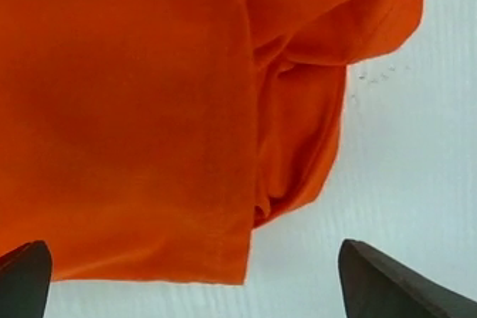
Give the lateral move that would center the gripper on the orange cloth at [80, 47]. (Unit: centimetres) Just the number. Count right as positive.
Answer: -4.1
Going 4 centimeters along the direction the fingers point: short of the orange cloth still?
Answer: yes
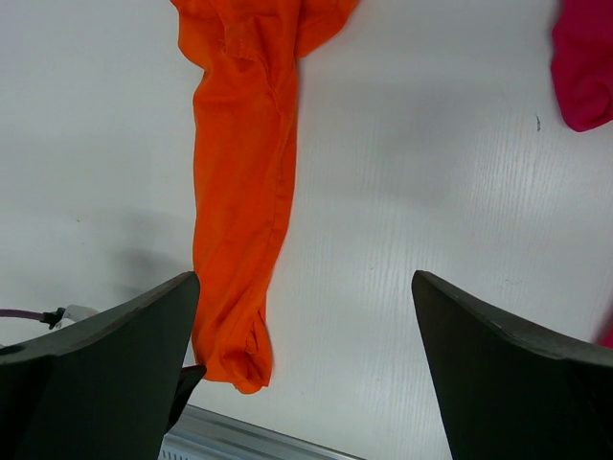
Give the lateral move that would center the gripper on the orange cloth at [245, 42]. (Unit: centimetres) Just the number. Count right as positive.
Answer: -5.2
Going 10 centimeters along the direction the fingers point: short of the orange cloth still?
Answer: yes
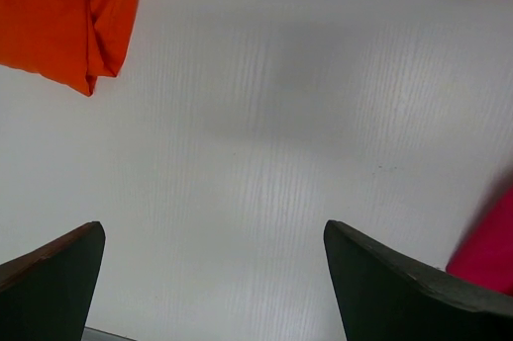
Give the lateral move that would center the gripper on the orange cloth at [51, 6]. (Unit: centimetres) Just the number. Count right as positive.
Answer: -13.6
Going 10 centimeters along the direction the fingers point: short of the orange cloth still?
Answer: yes
